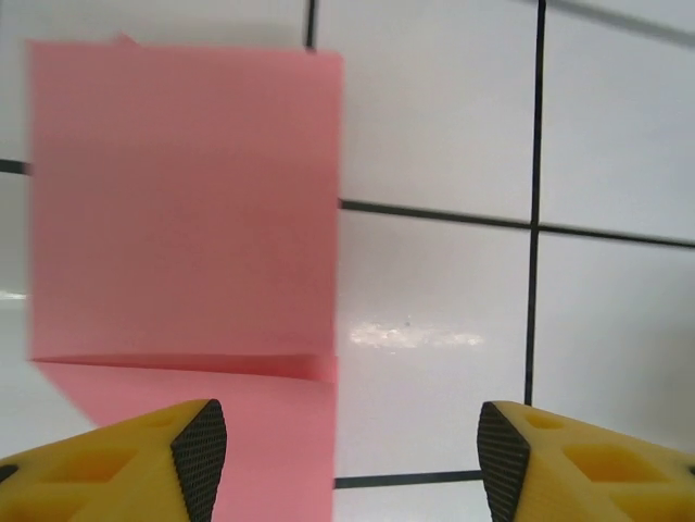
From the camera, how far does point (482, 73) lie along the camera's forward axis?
17.6cm

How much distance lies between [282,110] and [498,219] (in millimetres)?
95

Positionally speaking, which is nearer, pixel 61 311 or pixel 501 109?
pixel 61 311

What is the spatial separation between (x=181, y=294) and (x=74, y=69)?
8.0 cm

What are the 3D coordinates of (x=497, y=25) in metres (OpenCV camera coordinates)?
(0.064, -0.100, 0.179)

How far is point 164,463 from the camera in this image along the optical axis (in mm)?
66

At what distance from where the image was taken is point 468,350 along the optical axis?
6.65 inches

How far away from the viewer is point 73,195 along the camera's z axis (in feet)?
0.44

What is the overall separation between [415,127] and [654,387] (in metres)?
0.16

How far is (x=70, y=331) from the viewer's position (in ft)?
0.44

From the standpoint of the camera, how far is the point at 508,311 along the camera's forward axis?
174 millimetres

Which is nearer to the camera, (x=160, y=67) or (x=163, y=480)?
(x=163, y=480)

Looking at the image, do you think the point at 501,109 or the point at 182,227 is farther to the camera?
the point at 501,109

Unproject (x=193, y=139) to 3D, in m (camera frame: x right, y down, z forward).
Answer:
(-0.052, -0.042, 0.145)

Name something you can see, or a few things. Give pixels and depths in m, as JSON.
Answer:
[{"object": "folded paper", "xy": [185, 207], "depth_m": 0.144}]

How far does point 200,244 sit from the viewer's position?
14.4 centimetres

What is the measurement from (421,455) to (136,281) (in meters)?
0.12

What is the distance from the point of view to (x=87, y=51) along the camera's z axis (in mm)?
138
